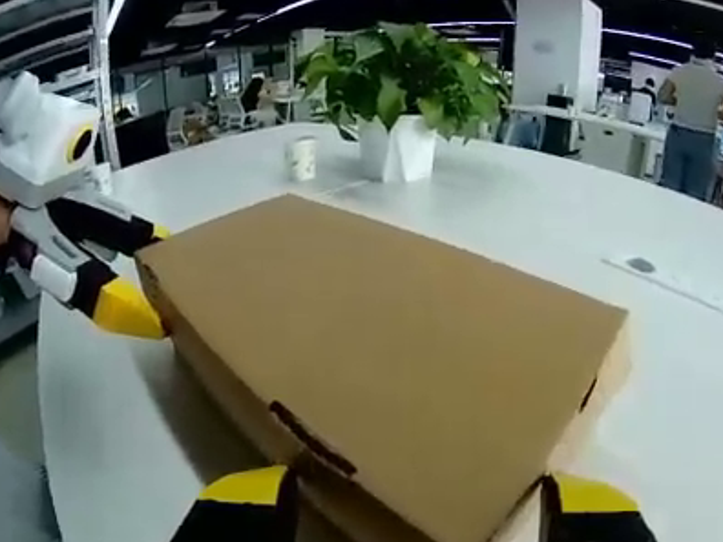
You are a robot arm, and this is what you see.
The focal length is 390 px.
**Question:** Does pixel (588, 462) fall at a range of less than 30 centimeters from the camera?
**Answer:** Yes

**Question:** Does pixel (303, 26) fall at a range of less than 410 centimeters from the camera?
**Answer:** No

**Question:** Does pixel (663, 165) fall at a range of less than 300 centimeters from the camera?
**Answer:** Yes

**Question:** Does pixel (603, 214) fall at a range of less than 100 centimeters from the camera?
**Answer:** Yes

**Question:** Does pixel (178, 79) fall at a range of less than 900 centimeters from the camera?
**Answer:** Yes

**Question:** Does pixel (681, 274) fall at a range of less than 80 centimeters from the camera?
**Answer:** Yes

